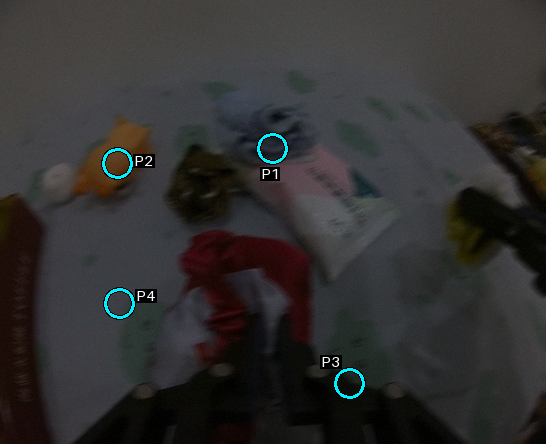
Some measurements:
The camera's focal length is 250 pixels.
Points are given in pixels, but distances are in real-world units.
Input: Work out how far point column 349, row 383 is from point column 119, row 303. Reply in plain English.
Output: Somewhere around 15.0 cm.
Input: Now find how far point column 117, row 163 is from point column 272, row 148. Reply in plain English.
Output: It's about 12.6 cm.
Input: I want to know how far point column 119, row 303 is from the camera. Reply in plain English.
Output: Roughly 13.8 cm from the viewpoint.
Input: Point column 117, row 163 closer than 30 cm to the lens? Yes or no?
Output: Yes
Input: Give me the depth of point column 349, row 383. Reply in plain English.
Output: I'd say 6.3 cm.
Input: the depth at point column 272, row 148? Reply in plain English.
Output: That's 16.9 cm.
